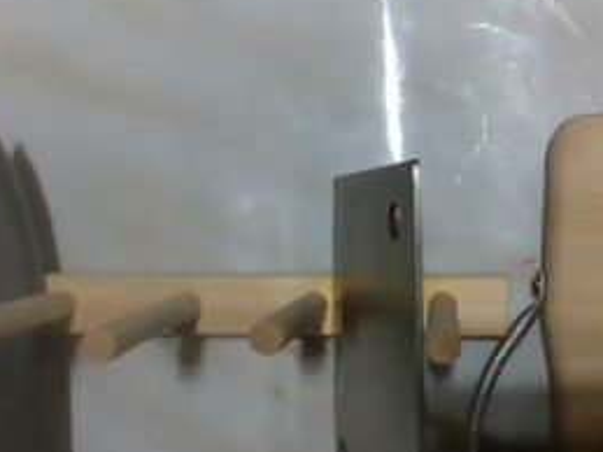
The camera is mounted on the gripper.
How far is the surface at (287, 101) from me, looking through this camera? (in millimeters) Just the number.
366

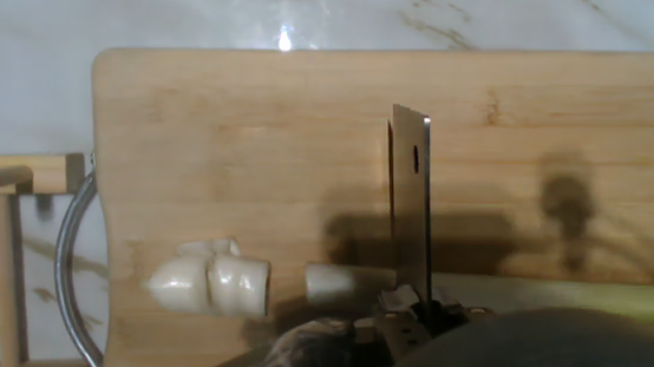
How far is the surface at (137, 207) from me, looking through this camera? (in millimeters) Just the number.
269

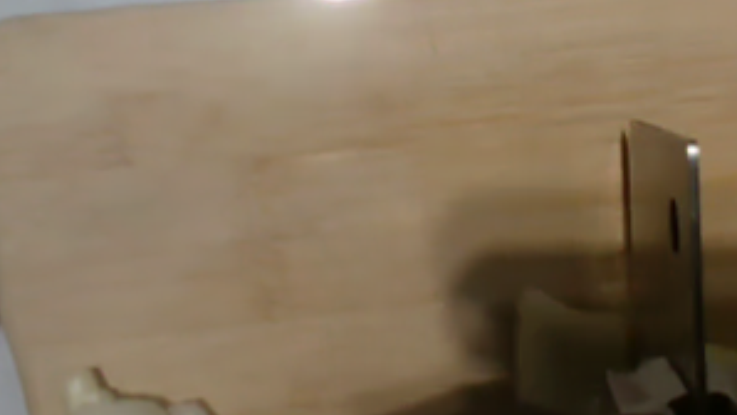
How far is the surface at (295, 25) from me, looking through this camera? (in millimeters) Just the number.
268

